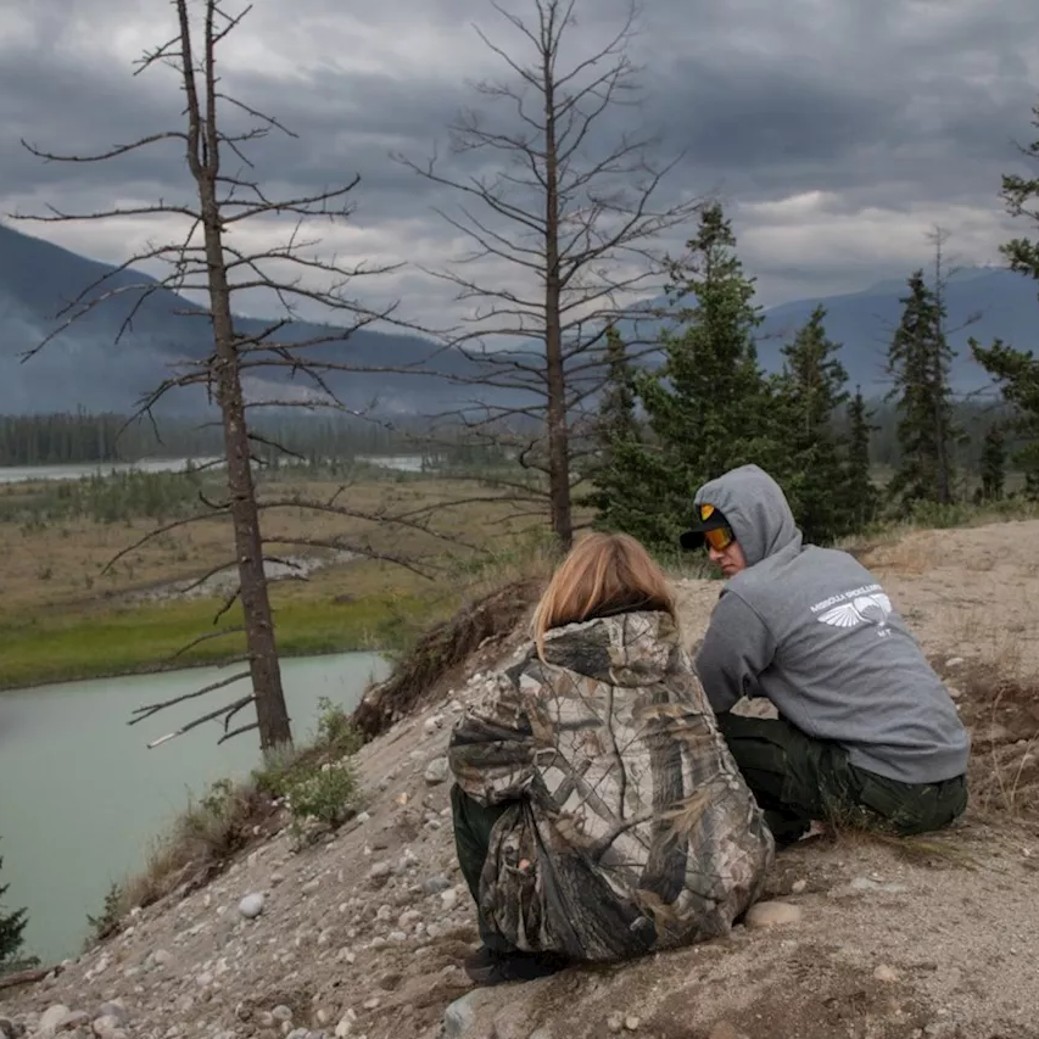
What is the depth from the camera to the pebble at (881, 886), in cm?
398.8
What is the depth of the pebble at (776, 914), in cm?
380.9
